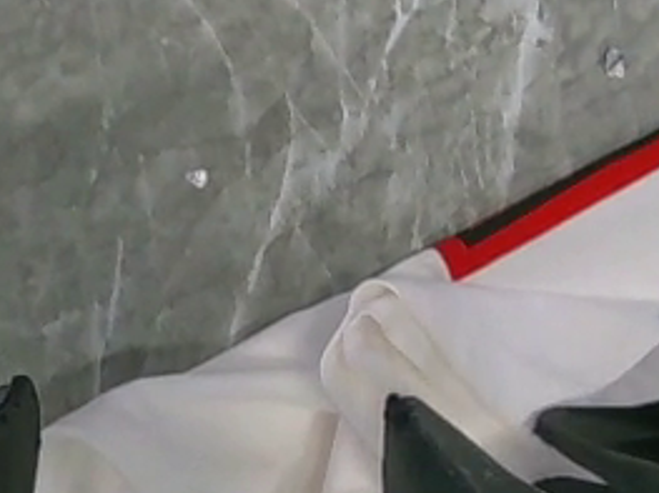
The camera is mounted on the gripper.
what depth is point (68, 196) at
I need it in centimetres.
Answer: Point (68, 196) sits about 31.4 centimetres away.
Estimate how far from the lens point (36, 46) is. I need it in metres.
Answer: The depth is 0.308 metres.
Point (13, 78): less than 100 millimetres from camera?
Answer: no
